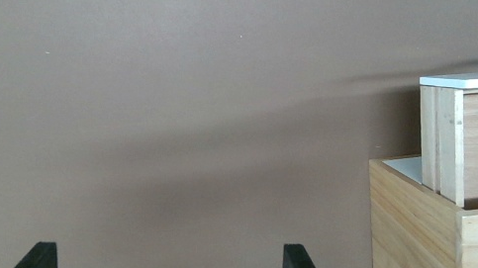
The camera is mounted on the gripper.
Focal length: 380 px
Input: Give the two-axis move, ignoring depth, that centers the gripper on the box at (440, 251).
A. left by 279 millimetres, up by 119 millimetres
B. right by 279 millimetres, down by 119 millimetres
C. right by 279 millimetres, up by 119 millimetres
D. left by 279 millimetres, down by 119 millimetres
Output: B.
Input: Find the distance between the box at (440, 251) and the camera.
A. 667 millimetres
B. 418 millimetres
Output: B.
